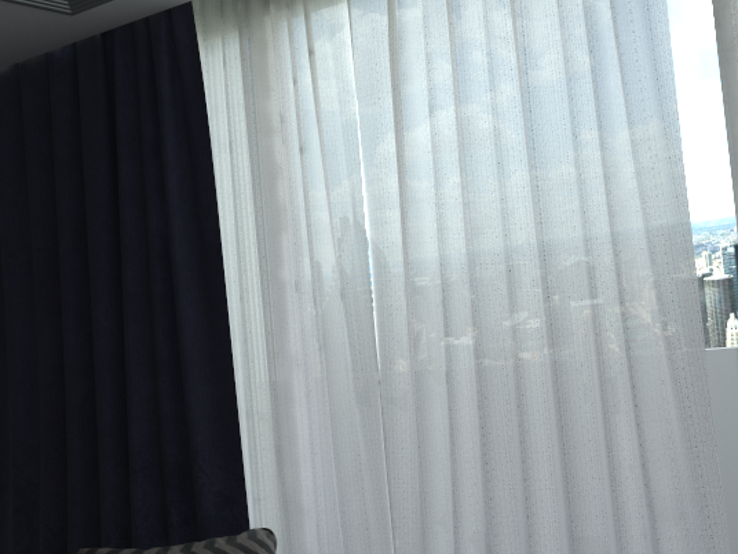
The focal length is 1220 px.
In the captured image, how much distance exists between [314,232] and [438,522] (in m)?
1.05

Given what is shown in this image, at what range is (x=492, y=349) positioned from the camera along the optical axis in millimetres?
3762

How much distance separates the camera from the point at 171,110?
451 cm

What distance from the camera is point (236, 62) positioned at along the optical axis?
14.6ft

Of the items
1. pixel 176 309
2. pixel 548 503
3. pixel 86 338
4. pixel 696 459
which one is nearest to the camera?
pixel 696 459

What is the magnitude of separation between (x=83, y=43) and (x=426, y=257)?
1800mm

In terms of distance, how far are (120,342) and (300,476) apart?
97 cm

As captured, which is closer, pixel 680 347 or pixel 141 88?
pixel 680 347

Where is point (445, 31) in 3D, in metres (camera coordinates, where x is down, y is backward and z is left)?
(-0.79, -3.92, -0.24)

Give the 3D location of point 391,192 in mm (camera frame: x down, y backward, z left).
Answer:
(-280, -4017, -74)

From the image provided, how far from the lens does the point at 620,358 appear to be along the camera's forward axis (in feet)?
11.6

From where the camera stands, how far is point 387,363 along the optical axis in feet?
13.1

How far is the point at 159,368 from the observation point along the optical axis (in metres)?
4.52

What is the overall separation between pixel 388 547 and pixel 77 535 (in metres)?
1.44

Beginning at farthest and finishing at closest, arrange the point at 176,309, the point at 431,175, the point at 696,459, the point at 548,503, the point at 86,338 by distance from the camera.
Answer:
the point at 86,338 → the point at 176,309 → the point at 431,175 → the point at 548,503 → the point at 696,459

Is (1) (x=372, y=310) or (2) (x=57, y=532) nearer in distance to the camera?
(1) (x=372, y=310)

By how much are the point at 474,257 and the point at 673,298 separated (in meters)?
0.63

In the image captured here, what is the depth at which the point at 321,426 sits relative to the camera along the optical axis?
4.18 m

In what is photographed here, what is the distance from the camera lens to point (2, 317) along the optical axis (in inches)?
203

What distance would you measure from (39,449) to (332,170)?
1.84 metres

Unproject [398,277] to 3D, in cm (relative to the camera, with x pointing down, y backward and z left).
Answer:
(0, -401, -10)

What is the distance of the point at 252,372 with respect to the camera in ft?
14.3
